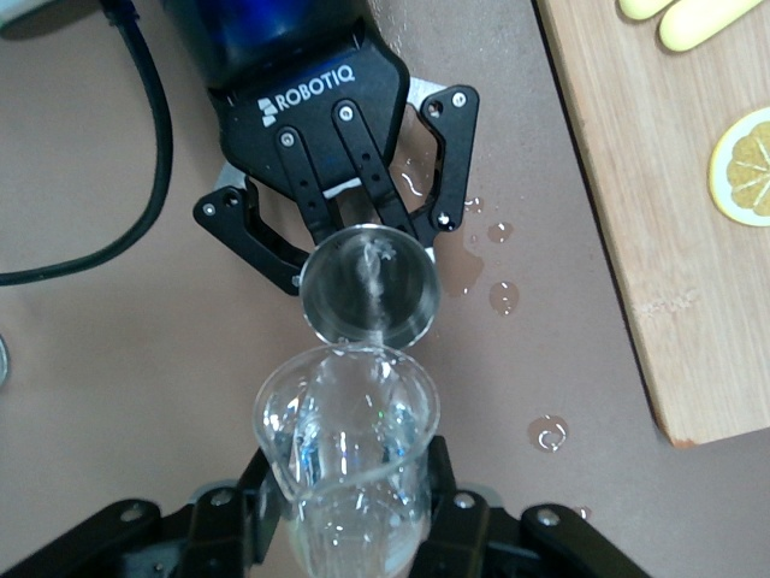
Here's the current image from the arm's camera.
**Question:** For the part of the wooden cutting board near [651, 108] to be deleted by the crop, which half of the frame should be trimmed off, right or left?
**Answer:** right

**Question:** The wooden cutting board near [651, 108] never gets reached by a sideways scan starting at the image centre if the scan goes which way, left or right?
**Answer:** left

